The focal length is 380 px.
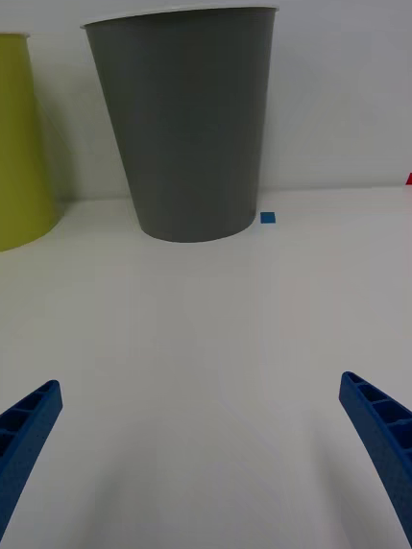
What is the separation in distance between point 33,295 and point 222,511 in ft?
0.90

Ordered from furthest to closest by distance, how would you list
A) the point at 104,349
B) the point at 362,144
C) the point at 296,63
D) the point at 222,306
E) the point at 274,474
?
the point at 362,144
the point at 296,63
the point at 222,306
the point at 104,349
the point at 274,474

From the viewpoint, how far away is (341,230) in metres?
0.45

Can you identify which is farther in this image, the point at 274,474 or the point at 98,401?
the point at 98,401

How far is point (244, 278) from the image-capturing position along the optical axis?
37.2cm

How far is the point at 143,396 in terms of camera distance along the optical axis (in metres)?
0.25

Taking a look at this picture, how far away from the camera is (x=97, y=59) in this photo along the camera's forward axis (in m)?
0.37

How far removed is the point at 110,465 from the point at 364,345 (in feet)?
0.64

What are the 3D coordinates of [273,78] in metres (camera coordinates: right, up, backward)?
(0.089, 0.261, -0.500)

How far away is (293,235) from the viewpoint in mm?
449

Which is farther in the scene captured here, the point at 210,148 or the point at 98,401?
the point at 210,148

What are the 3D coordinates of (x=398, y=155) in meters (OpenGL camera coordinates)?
(0.281, 0.174, -0.552)

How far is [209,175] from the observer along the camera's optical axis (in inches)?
15.82

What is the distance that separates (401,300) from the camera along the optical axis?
0.33m

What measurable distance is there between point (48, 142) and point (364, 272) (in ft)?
1.54

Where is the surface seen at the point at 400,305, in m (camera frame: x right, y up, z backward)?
(0.166, -0.027, -0.320)

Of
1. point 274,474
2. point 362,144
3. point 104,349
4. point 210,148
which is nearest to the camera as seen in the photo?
point 274,474

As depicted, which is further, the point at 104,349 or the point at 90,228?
the point at 90,228

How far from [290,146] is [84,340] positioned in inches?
16.04

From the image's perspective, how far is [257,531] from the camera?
0.580 ft

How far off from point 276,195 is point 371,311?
0.30 metres

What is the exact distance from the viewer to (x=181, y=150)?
1.254ft

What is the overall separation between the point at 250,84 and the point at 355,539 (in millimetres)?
365
